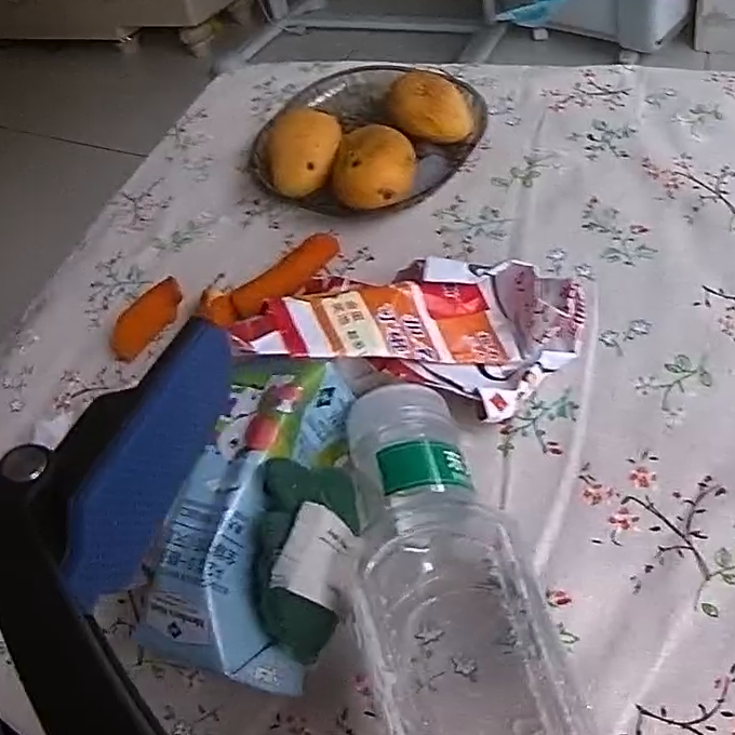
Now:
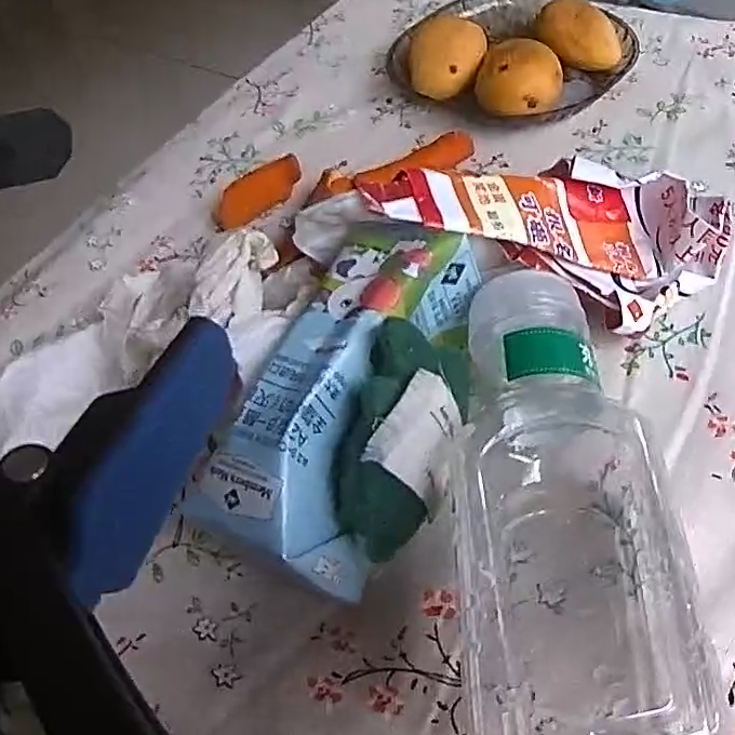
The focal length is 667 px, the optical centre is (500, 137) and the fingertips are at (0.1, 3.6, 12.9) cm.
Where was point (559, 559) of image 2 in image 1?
[465, 633]
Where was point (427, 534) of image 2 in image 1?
[343, 635]
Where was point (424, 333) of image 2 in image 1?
[305, 462]
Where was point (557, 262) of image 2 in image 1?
[421, 366]
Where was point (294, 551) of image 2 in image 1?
[234, 667]
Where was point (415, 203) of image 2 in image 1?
[281, 336]
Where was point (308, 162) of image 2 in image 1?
[187, 282]
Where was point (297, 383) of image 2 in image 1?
[205, 523]
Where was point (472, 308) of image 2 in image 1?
[350, 421]
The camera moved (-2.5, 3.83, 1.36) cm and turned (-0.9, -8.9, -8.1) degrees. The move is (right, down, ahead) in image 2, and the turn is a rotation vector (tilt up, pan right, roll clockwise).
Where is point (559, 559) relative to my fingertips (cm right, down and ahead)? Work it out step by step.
Same point in image 1: (465, 633)
Lens distortion: too large to triangulate
Depth by eye: about 17.3 cm
Right of the camera: about 1.8 cm
Down from the camera: about 12.8 cm
Offset = (right, down, depth) - fingertips = (1.8, 12.8, 17.3) - (0.1, 3.6, 12.9) = (1.7, 9.2, 4.4) cm
Between the fingers? no
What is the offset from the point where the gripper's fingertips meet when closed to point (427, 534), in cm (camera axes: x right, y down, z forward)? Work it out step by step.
Same point in image 1: (343, 635)
Lens distortion: too large to triangulate
Depth by eye: about 18.2 cm
Right of the camera: about -2.3 cm
Down from the camera: about 12.5 cm
Offset = (right, down, depth) - fingertips = (-2.3, 12.5, 18.2) - (0.1, 3.6, 12.9) = (-2.4, 8.9, 5.3) cm
Between the fingers? no
